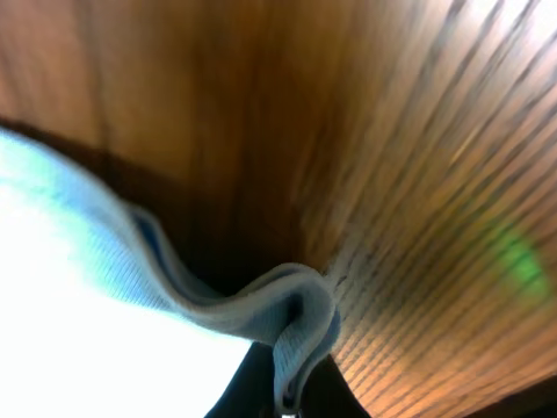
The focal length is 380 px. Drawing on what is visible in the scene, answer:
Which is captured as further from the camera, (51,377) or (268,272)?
(51,377)

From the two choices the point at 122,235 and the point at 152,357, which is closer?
the point at 122,235

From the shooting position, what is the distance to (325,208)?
0.07m

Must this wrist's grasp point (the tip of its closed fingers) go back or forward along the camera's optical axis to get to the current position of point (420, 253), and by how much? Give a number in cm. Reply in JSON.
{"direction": "back", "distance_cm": 2.0}

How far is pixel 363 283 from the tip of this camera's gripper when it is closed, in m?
0.03

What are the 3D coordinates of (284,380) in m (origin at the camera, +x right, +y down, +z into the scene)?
(0.001, 0.031, 0.067)

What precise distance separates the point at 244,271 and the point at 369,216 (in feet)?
0.10

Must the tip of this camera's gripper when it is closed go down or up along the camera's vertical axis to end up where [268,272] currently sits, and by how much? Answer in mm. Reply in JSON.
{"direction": "up", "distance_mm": 21}

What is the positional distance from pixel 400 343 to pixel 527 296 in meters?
0.03

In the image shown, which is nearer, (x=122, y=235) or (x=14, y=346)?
(x=122, y=235)

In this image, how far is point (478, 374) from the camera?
122mm

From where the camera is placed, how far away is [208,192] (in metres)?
0.06

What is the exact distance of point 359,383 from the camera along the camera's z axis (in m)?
0.13

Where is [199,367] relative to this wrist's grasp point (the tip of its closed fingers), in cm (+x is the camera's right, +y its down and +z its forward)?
(-2.6, 1.3, 1.9)

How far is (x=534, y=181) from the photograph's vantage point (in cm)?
6.1

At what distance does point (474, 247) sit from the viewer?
0.07 m

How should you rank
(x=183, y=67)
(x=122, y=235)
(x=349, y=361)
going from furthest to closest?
1. (x=349, y=361)
2. (x=122, y=235)
3. (x=183, y=67)

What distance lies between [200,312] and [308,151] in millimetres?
44

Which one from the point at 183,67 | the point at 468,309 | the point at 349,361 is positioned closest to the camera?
the point at 183,67

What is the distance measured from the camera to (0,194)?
6.2cm

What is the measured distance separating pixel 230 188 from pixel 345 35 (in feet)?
0.10

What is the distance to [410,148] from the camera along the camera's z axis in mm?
56

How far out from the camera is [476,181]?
6.1 centimetres

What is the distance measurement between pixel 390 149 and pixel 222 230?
3.3 cm

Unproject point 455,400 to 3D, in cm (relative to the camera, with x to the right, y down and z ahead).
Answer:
(6.7, 7.2, 14.0)

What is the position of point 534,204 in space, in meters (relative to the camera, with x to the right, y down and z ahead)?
(0.045, -0.001, 0.065)

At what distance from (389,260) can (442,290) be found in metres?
0.02
